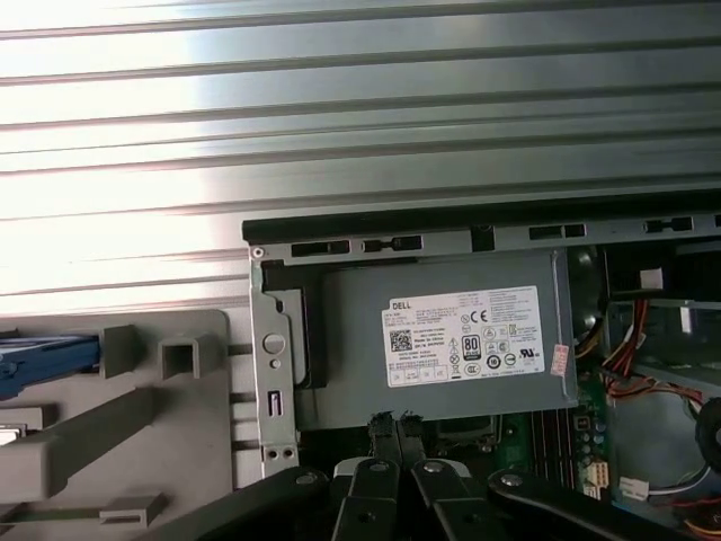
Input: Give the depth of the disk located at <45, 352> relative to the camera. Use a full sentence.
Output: The disk located at <45, 352> lies at roughly 0.271 meters from the camera.
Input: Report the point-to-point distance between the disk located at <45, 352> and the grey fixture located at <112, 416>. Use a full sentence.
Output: The distance from the disk located at <45, 352> to the grey fixture located at <112, 416> is 0.062 meters.
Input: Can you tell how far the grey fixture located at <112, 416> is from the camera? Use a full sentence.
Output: From the lens, the grey fixture located at <112, 416> is about 0.300 meters away.
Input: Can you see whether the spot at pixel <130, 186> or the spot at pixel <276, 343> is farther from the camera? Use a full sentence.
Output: Checking the spot at pixel <130, 186> against the spot at pixel <276, 343>, the farther from the camera turns out to be the spot at pixel <130, 186>.
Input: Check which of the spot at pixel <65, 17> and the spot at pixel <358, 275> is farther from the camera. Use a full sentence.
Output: Ranking the spot at pixel <65, 17> and the spot at pixel <358, 275> by depth, the farther comes out as the spot at pixel <65, 17>.
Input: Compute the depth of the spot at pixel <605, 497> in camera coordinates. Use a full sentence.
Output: The camera is separated from the spot at pixel <605, 497> by 0.350 meters.
